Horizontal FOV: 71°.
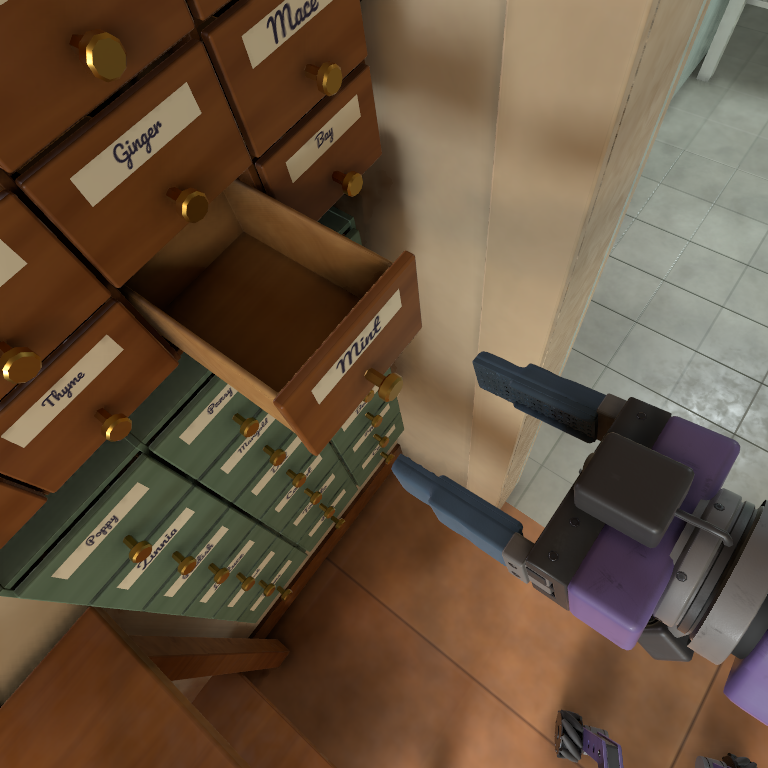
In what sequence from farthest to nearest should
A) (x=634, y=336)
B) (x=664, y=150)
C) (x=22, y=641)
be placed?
(x=664, y=150) → (x=634, y=336) → (x=22, y=641)

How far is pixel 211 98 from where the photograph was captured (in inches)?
11.33

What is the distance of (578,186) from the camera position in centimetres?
42.0

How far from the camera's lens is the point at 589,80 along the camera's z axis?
0.35 m

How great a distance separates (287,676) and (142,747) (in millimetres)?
863

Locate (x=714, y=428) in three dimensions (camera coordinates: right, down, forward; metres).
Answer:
(0.979, 0.132, 1.588)

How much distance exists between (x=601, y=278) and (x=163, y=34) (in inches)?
72.23

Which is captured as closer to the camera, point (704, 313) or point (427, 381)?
point (427, 381)

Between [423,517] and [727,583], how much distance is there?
4.639ft

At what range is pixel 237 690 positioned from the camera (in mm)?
1163

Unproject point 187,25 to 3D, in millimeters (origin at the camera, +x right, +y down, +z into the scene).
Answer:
(-94, -172, 257)

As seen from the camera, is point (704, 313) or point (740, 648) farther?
point (704, 313)

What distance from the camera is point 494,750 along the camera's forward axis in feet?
4.30

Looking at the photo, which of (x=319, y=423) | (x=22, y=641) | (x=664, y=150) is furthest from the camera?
(x=664, y=150)

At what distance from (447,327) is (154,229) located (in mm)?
538

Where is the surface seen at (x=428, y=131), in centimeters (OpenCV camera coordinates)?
(4.2, -23.6, 50.1)

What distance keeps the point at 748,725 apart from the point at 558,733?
0.46 m

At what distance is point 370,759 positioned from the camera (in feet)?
4.37

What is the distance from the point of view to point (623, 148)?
0.42m

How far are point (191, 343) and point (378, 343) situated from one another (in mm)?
111

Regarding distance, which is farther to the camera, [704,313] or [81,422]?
[704,313]

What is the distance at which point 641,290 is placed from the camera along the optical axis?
5.972 ft

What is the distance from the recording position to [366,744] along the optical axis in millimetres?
1346
